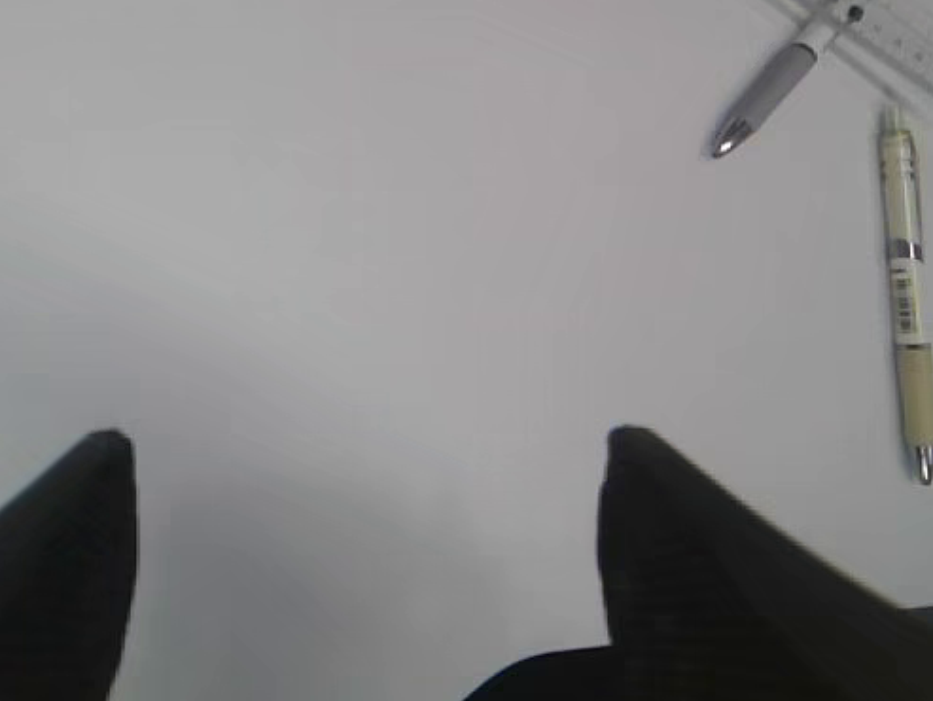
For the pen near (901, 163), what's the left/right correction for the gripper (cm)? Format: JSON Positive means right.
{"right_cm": 20.3}
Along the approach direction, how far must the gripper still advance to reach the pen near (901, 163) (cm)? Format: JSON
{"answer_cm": 24.2}
